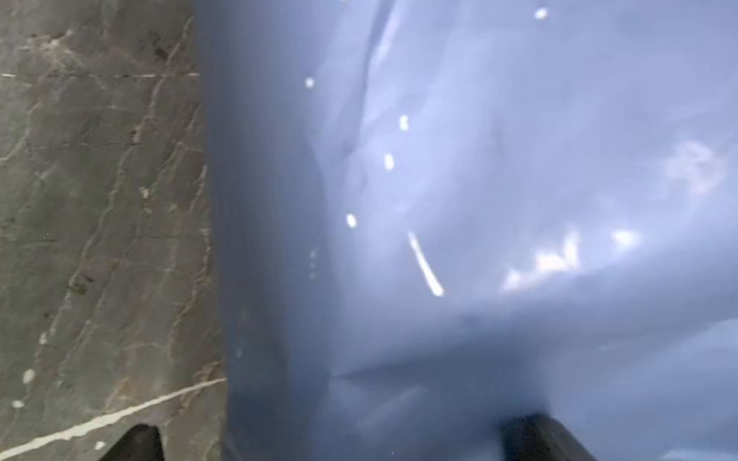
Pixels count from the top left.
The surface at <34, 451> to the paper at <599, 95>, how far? 5.9 inches.
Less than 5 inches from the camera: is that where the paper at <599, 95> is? Yep.
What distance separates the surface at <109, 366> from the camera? 5.2 inches.
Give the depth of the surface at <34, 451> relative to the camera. 5.2 inches.
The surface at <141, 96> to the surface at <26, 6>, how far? 1.2 inches.
